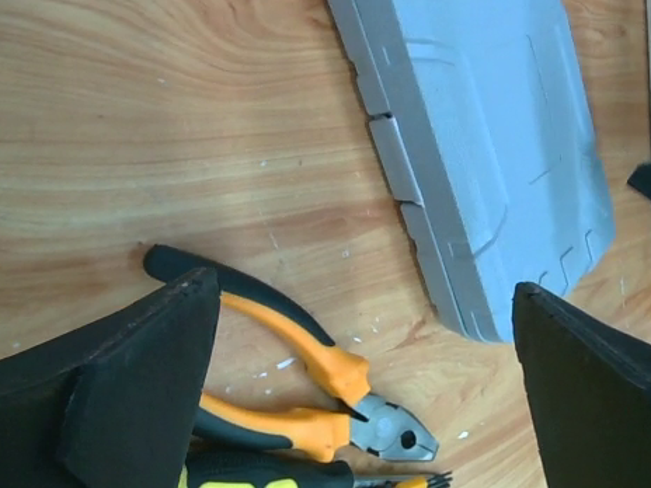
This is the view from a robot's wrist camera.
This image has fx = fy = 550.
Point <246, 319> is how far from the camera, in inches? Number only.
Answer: 8.7
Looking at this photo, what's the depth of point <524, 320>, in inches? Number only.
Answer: 5.3
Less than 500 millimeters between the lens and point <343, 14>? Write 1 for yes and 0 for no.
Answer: 1
